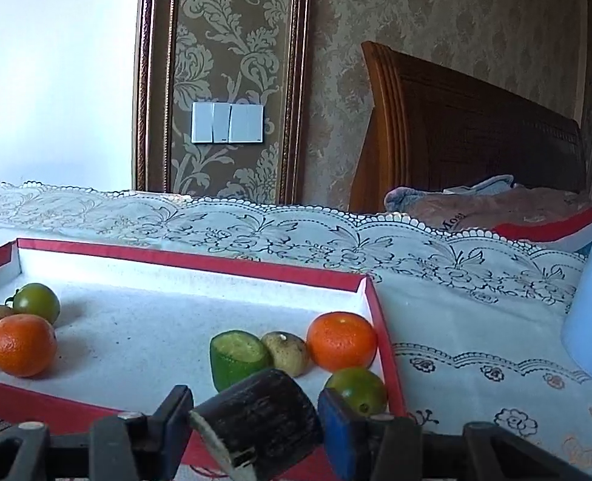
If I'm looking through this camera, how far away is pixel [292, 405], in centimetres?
11.7
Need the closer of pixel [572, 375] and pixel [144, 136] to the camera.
pixel [572, 375]
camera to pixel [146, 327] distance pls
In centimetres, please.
30.3
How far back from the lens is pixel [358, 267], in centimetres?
45.7
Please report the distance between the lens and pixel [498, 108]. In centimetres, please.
155.1
